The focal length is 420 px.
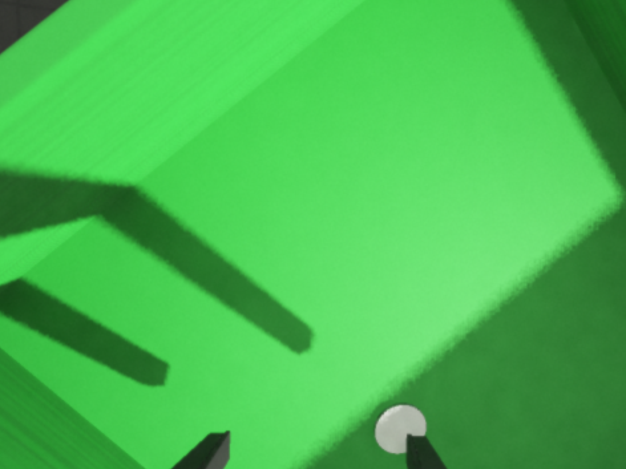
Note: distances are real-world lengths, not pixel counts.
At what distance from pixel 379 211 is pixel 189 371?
3.20 inches

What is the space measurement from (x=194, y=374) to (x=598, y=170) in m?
0.157

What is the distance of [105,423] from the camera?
0.469 feet

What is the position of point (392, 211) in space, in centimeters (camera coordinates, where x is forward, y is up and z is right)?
(13.7, 0.7, 2.7)

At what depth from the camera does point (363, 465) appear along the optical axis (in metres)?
0.151

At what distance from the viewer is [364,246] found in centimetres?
13.8

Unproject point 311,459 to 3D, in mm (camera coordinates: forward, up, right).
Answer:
(149, -81, 0)

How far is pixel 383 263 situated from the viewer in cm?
14.0

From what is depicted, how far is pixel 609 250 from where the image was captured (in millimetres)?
143

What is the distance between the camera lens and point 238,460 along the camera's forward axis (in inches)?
5.81

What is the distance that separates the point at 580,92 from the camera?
5.27 inches

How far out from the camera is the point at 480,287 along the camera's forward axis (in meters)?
0.143
